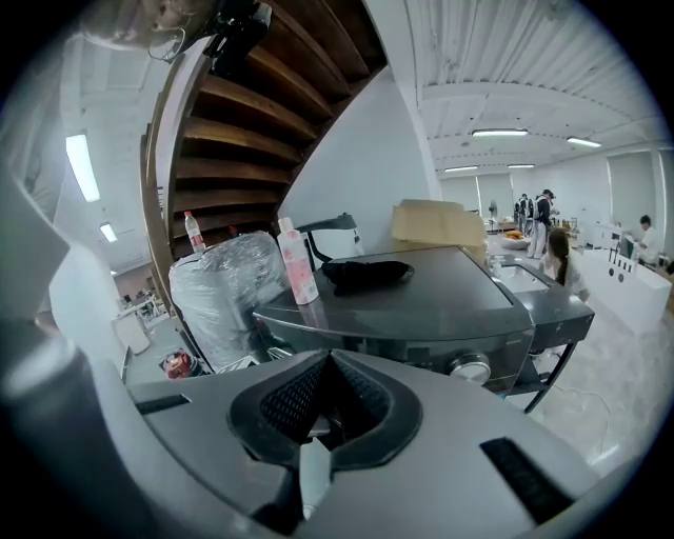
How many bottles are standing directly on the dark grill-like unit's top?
One bottle
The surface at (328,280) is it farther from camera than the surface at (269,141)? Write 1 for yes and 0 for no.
0
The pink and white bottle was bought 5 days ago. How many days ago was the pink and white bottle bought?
The pink and white bottle was bought 5 days ago.
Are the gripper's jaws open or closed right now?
The gripper looks partly open, with a gap between its jaws.
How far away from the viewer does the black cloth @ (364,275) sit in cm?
42.2 cm from the camera.
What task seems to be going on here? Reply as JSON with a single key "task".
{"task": "possibly handling the items on top of the dark grill-like unit, though no item is clearly being gripped yet"}
